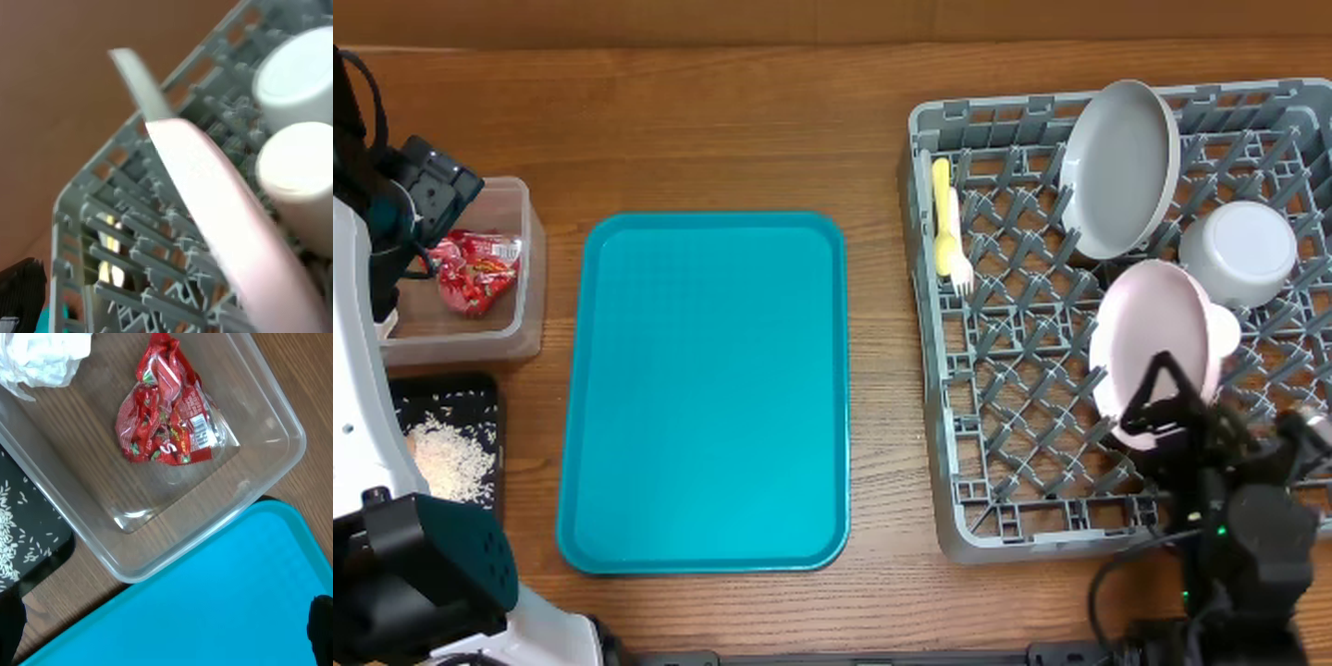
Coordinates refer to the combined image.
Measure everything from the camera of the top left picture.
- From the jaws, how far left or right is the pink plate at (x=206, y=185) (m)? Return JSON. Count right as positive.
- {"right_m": 0.012}
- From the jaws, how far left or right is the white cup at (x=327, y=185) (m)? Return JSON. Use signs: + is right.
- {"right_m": 0.078}
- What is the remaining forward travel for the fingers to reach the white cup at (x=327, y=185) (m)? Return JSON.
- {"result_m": 0.074}
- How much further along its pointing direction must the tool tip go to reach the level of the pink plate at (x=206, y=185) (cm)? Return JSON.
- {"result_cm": 8.1}
